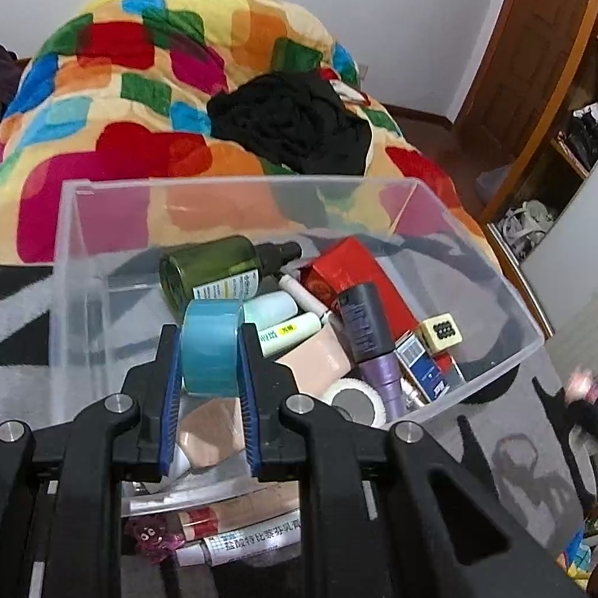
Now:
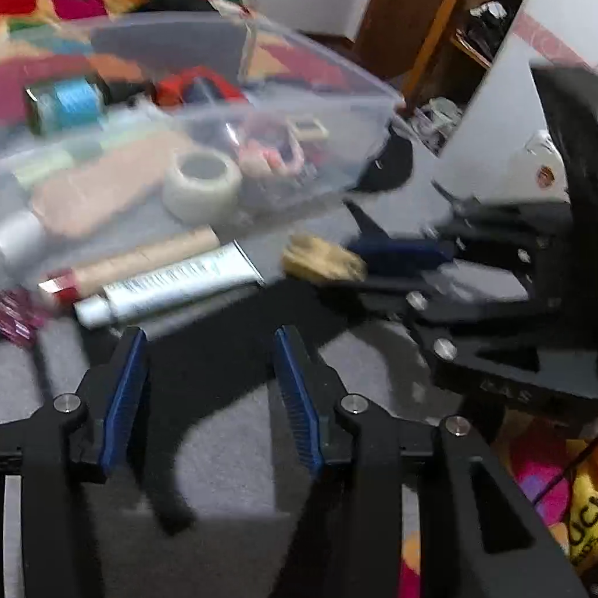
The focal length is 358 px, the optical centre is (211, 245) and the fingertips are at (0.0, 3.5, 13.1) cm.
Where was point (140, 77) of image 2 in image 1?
[285, 232]
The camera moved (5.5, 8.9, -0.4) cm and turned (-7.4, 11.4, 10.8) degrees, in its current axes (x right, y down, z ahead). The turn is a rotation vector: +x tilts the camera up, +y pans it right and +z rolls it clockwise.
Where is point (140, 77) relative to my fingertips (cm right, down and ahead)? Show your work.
Same point in image 1: (285, 232)
Lens distortion: too large to triangulate
Depth ≈ 25.5 cm
Right of the camera ≈ -5.6 cm
Down from the camera ≈ -13.2 cm
Offset = (right, down, depth) − fingertips = (-5.6, -13.2, 25.5) − (0.0, 3.5, 13.1) = (-5.6, -16.7, 12.4) cm
Between the fingers? no
